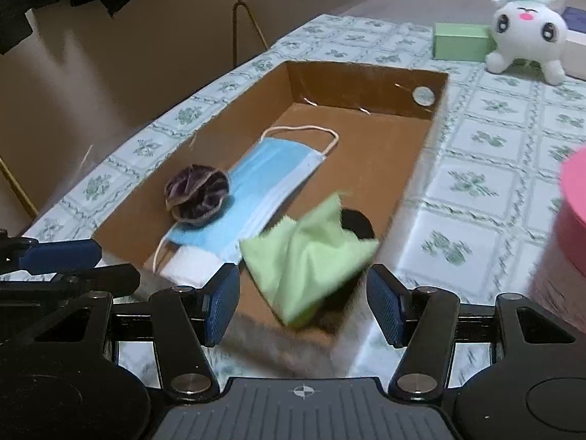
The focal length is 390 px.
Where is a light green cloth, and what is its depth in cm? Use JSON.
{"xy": [299, 261], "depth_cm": 25.8}
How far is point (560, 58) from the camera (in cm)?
48.7
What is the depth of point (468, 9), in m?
0.796
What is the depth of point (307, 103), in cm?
51.2
